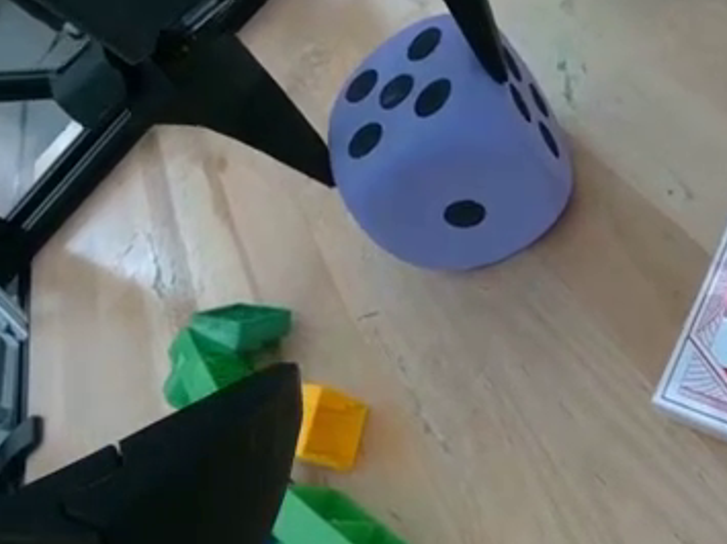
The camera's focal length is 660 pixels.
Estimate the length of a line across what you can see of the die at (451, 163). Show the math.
Actual span ≈ 10.6 cm
Edge pixels: (383, 41), (504, 259)
Span in the image = √((504 - 383)² + (259 - 41)²) = 249 px
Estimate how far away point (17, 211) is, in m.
0.65
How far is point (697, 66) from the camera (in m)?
0.28
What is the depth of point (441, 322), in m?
0.30
